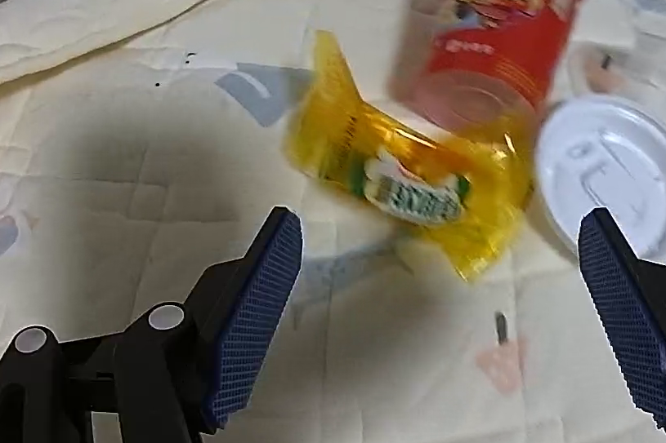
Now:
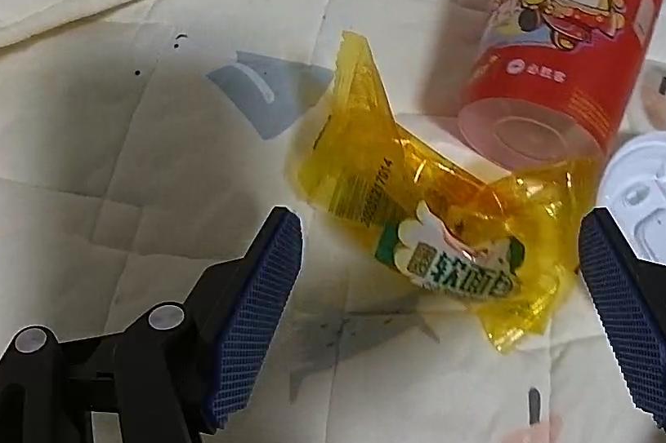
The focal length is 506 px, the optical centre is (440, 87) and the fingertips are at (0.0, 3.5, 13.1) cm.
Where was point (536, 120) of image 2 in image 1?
[475, 87]
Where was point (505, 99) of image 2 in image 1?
[448, 73]
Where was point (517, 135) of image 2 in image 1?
[464, 104]
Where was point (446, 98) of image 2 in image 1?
[409, 85]
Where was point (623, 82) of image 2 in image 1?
[549, 52]
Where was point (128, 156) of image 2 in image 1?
[154, 149]
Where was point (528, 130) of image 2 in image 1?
[471, 98]
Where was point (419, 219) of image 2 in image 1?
[379, 157]
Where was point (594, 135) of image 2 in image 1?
[523, 94]
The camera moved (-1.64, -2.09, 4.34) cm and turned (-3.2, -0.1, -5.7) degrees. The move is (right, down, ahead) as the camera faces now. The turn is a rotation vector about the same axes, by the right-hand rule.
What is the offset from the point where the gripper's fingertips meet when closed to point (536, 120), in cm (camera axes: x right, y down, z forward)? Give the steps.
Match in image 1: (475, 87)
Lens distortion: small
With the camera's turn undone = (475, 87) rotated by (3.2, 0.1, 5.7) degrees = (477, 62)
Disparity in x = 477 - 536 = -59 px
Pixels from centre = 477 - 440 = 37 px
Depth = (focal length · move right - pixels from centre · move ahead) / disparity = (506 · (-1.64) - 37 · 4.34) / (-59) = (-829.84 - 160.58) / (-59) = -990.42 / (-59) = 16.8 cm
Right of the camera = (x - centre x) · depth / focal length = (536 - 440) · 16.8 / 506 = 3.2 cm
Down from the camera = (y - centre y) · depth / focal length = (120 - 87) · 16.8 / 506 = 1.1 cm
Offset = (right, down, depth) - fingertips = (3.2, 1.1, 16.8) - (0.0, 3.5, 13.1) = (3.2, -2.4, 3.7) cm
Between the fingers? no
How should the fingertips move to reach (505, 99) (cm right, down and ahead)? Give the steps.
Match in image 1: (448, 73)
Lens distortion: small
With the camera's turn undone = (448, 73) rotated by (3.2, 0.1, 5.7) degrees = (452, 46)
Disparity in x = 452 - 505 = -53 px
Pixels from centre = 452 - 440 = 12 px
Depth = (focal length · move right - pixels from centre · move ahead) / disparity = (506 · (-1.64) - 12 · 4.34) / (-53) = (-829.84 - 52.08) / (-53) = -881.92 / (-53) = 16.6 cm
Right of the camera = (x - centre x) · depth / focal length = (505 - 440) · 16.6 / 506 = 2.1 cm
Down from the camera = (y - centre y) · depth / focal length = (99 - 87) · 16.6 / 506 = 0.4 cm
Offset = (right, down, depth) - fingertips = (2.1, 0.4, 16.6) - (0.0, 3.5, 13.1) = (2.1, -3.1, 3.5) cm
Between the fingers? no
